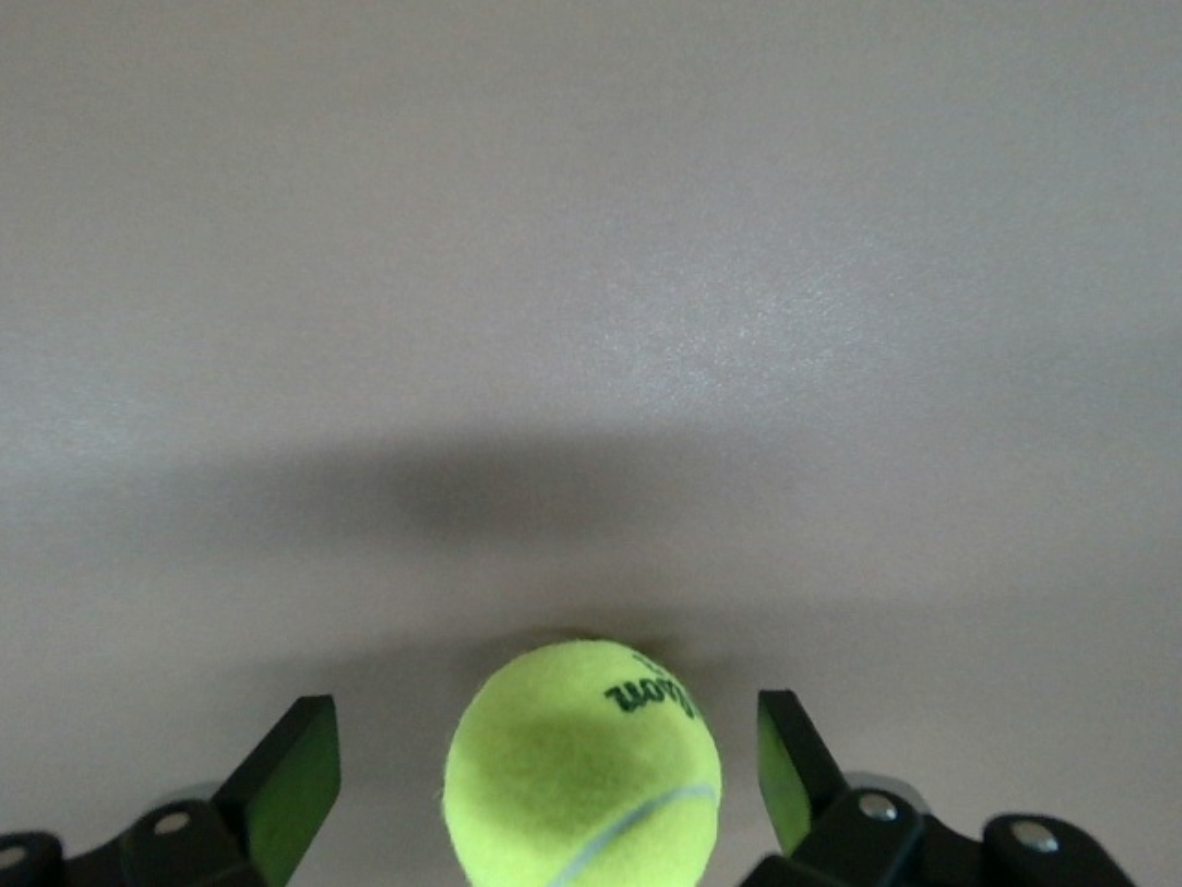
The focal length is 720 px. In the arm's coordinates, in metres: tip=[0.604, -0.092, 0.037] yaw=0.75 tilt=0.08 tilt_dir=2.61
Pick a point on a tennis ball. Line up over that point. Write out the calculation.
Tennis ball: at (584, 771)
Going straight down, the gripper lands at: (548, 706)
Offset right in the picture: about 0.009 m
Offset up in the picture: about -0.005 m
Picture right, in the arm's axes = (cos(yaw), sin(yaw)) = (cos(0.75), sin(0.75)) = (0.732, 0.682)
Picture up, in the arm's axes = (-sin(yaw), cos(yaw)) = (-0.682, 0.732)
Move = offset right * picture right + offset up * picture up = 0.009 * (0.732, 0.682) + (-0.005) * (-0.682, 0.732) = (0.010, 0.002) m
Target = tip + move = (0.604, -0.092) + (0.010, 0.002) = (0.614, -0.090) m
Distance to move = sqrt(0.010^2 + 0.002^2) = 0.010 m
Already lined up (within 0.02 m)? 0.010 < 0.02, so yes
